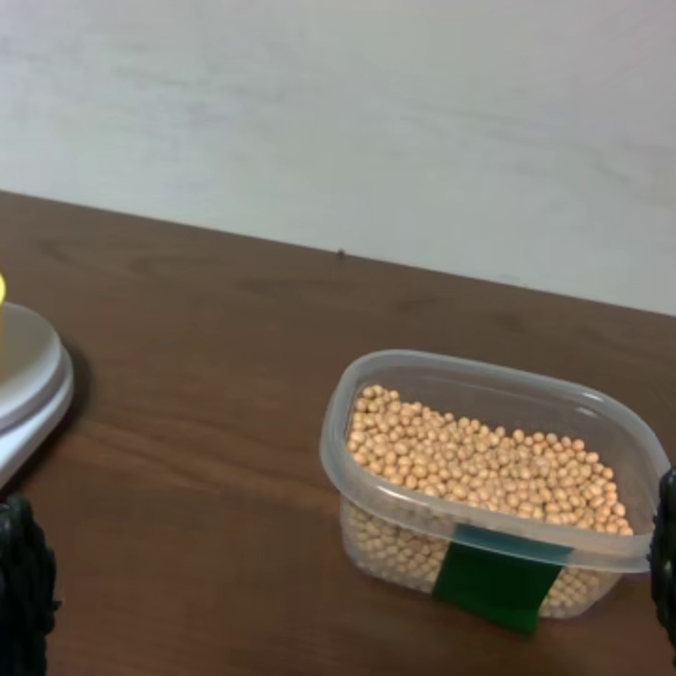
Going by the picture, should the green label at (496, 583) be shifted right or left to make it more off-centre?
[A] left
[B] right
[B]
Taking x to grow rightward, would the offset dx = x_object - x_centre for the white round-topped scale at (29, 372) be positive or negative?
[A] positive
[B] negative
[B]
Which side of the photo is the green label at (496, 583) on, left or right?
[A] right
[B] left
[A]
